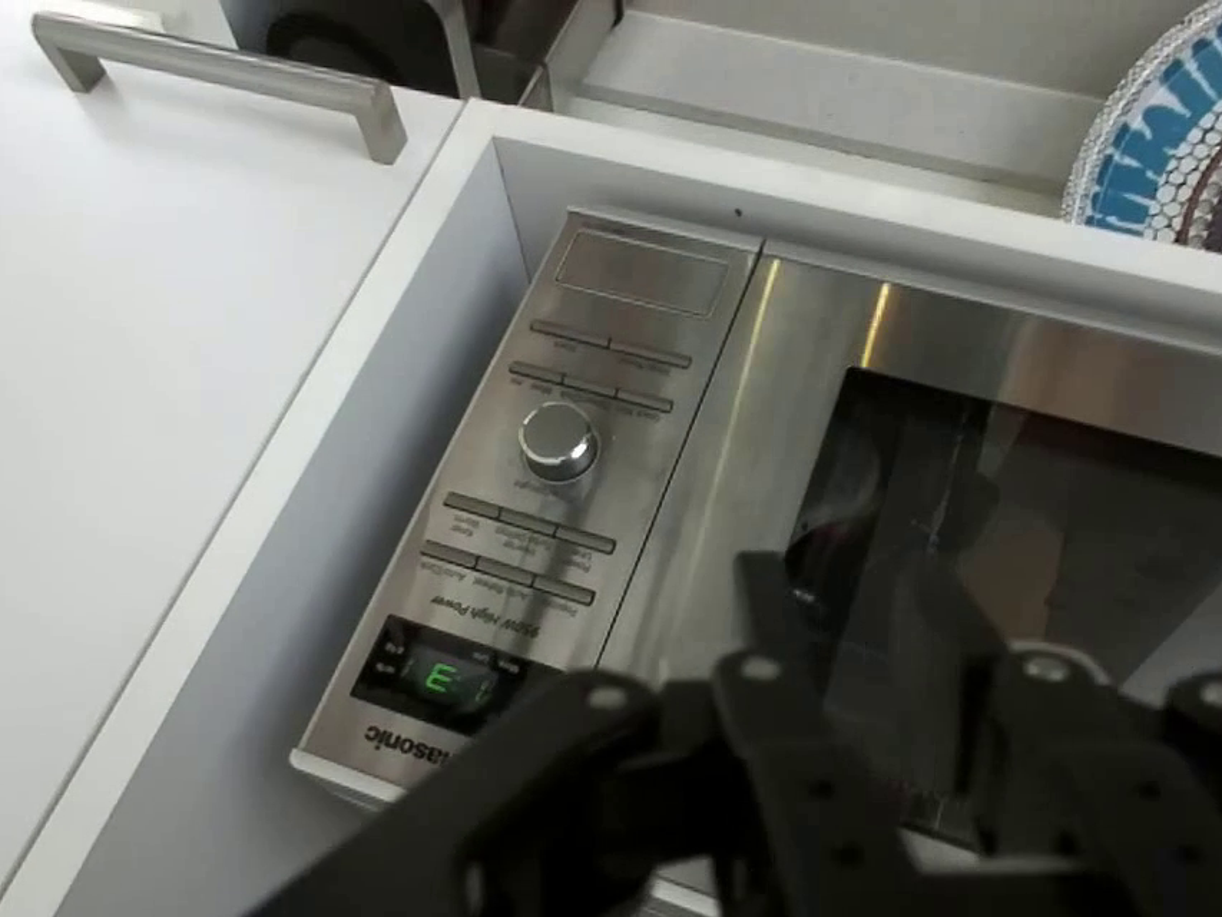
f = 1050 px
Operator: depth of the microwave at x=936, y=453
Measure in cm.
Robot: 43.6 cm
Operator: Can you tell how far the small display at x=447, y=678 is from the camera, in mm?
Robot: 366 mm
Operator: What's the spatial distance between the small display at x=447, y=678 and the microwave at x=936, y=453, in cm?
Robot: 21.9 cm
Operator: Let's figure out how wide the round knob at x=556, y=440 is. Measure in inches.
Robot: 1.1 in
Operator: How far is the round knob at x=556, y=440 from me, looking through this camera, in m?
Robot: 0.389 m
